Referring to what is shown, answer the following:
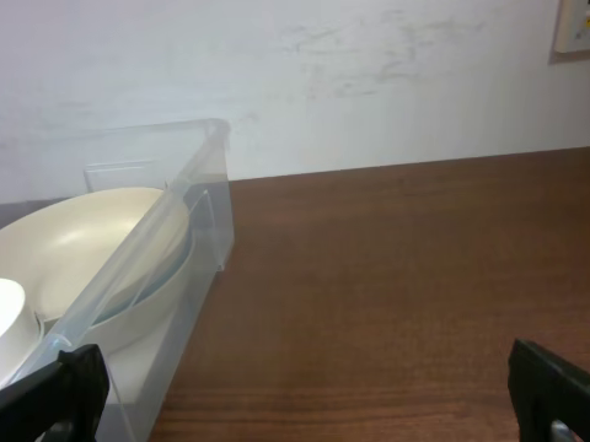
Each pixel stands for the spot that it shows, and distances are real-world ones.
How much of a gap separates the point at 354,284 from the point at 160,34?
1.357 feet

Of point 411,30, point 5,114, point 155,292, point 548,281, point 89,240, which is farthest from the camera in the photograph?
point 5,114

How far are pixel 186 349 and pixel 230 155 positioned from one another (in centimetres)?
34.7

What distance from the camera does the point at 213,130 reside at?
40.9cm

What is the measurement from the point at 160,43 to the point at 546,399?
1.897 feet

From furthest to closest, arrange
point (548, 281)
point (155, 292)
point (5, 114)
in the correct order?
point (5, 114)
point (548, 281)
point (155, 292)

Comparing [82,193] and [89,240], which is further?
[82,193]

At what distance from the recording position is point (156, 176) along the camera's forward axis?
45.6 cm

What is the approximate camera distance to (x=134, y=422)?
0.254m

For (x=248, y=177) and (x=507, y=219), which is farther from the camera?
(x=248, y=177)

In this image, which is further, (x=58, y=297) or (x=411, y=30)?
(x=411, y=30)

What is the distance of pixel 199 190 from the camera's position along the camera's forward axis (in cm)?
34.6

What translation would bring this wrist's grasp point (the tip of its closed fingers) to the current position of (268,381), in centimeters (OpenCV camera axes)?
(-2.0, 8.5, 20.3)

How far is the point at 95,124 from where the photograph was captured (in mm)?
593

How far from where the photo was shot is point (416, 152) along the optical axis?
59.8 centimetres

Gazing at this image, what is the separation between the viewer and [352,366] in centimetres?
30.0

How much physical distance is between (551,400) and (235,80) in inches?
21.55

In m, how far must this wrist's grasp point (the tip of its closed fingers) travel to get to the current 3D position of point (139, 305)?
0.211

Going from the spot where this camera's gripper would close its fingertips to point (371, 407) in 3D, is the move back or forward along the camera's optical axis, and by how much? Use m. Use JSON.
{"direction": "forward", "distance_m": 0.175}

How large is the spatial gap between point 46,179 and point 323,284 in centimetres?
34.2

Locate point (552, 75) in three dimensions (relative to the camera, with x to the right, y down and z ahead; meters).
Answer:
(0.349, -0.198, 0.532)

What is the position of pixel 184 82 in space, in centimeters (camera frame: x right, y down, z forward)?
(-15.4, -19.4, 55.7)

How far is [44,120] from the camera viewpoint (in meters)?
0.593

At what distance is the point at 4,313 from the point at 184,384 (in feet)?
0.478

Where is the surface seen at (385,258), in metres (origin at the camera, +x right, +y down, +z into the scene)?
(0.092, 0.038, 0.407)

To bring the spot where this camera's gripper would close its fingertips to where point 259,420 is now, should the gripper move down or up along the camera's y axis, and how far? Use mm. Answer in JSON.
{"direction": "down", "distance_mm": 102}

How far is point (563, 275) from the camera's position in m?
0.355
